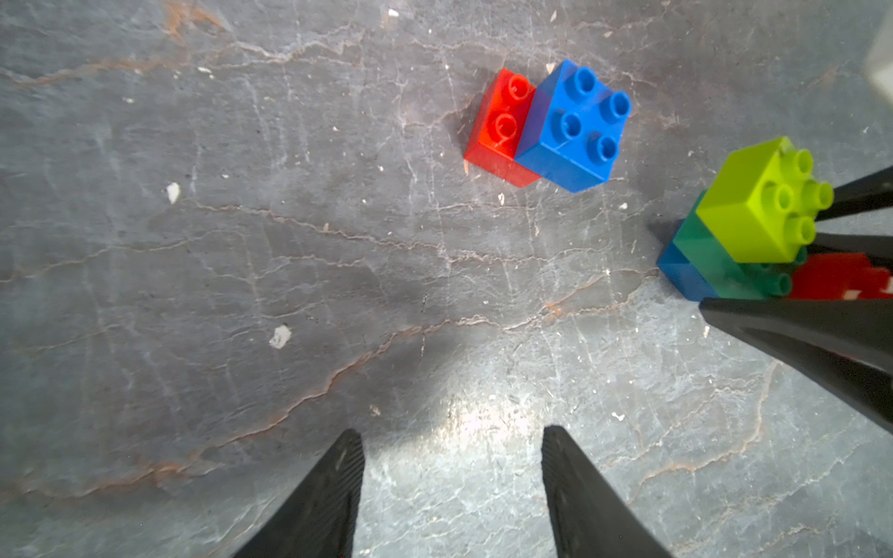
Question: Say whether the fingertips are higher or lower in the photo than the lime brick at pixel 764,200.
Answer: lower

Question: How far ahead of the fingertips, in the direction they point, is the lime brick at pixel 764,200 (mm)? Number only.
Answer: 46

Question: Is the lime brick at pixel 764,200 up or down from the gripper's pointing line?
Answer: up

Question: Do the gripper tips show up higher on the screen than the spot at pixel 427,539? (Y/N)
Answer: Y

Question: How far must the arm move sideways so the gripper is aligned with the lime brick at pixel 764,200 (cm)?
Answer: right: 11.1

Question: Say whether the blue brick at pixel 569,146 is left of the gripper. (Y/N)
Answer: N

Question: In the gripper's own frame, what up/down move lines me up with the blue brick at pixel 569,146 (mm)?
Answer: up: 75

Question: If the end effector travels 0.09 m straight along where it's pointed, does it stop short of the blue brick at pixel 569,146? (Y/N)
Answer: N

